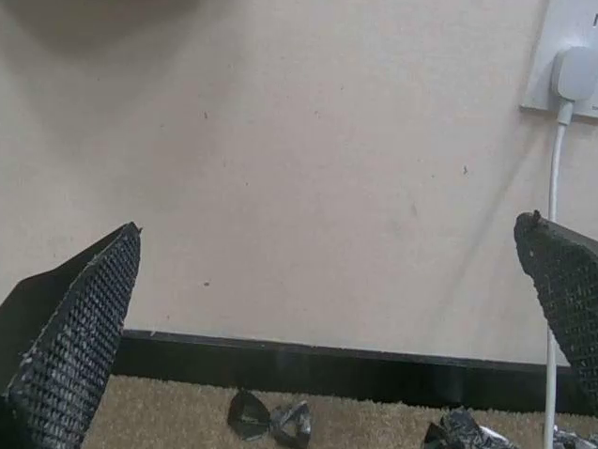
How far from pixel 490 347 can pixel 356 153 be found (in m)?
0.26

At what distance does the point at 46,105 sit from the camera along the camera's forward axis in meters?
0.45

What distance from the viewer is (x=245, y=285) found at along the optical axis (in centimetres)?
53.9

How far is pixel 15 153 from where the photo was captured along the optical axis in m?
0.47

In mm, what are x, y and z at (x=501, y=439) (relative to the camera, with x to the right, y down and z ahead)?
(244, 194, 547)

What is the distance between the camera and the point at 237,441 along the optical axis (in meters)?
0.53

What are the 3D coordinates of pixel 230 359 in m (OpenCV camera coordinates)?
(-0.087, 0.127, 0.570)

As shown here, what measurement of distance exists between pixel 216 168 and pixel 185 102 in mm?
61

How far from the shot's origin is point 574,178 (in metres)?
0.48

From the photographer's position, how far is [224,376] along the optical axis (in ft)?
1.89

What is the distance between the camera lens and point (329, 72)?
439 millimetres

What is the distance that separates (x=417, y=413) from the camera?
57.0 cm

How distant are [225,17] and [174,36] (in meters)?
0.05

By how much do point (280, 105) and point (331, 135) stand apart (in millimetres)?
58

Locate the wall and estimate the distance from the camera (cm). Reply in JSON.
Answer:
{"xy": [329, 225], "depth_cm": 50.5}
